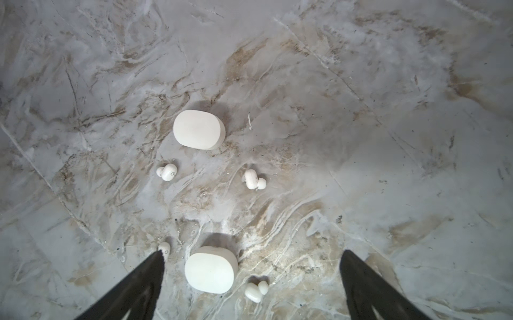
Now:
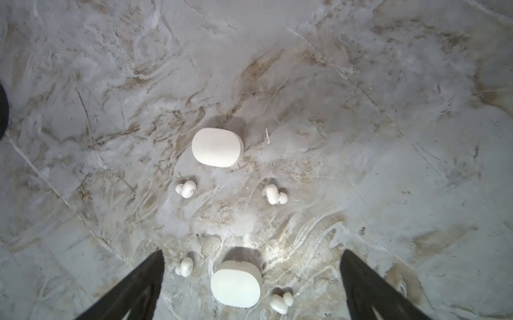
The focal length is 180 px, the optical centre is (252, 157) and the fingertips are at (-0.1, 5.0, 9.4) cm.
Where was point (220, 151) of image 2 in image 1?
[201, 133]
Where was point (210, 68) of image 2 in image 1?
[196, 54]
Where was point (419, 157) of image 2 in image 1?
[396, 147]
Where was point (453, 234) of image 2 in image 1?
[428, 224]
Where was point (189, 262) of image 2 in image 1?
[166, 247]
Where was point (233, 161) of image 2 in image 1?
[213, 143]
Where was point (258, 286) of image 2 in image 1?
[233, 273]
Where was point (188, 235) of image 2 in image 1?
[166, 220]
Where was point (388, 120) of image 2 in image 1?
[367, 109]
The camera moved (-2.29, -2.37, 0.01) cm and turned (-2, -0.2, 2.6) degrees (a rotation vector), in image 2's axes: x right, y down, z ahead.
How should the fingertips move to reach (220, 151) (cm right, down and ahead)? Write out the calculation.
In image 1: (201, 133)
Lens distortion: small
Without the rotation = (201, 133) rotated by (2, 0.2, -2.6) degrees = (200, 129)
Parallax in y = 129 - 151 = -22 px
Pixels from centre = 129 - 157 = -28 px
Depth = (focal length · move down - pixels from centre · move ahead) / parallax = (180 · (-2.37) - (-28) · 0.01) / (-22) = (-426.6 - (-0.28)) / (-22) = -426.32 / (-22) = 19.4 cm
Right of the camera = (x - centre x) · depth / focal length = (220 - 252) · 19.4 / 180 = -3.4 cm
Down from the camera = (y - centre y) · depth / focal length = (151 - 157) · 19.4 / 180 = -0.6 cm
Offset = (right, down, depth) - fingertips = (-3.4, -0.6, 19.4) - (-0.1, 5.0, 9.4) = (-3.3, -5.6, 10.0) cm
Would closing now pinch that exact spot? no
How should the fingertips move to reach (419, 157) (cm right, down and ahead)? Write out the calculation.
In image 1: (396, 147)
Lens distortion: small
Without the rotation = (396, 147) rotated by (2, 0.2, -2.6) degrees = (397, 134)
Parallax in y = 134 - 157 = -23 px
Pixels from centre = 134 - 157 = -23 px
Depth = (focal length · move down - pixels from centre · move ahead) / parallax = (180 · (-2.37) - (-23) · 0.01) / (-23) = (-426.6 - (-0.23)) / (-23) = -426.37 / (-23) = 18.5 cm
Right of the camera = (x - centre x) · depth / focal length = (419 - 252) · 18.5 / 180 = 17.2 cm
Down from the camera = (y - centre y) · depth / focal length = (157 - 157) · 18.5 / 180 = 0.0 cm
Offset = (right, down, depth) - fingertips = (17.2, 0.0, 18.5) - (-0.1, 5.0, 9.4) = (17.3, -5.0, 9.1) cm
Would closing now pinch that exact spot? no
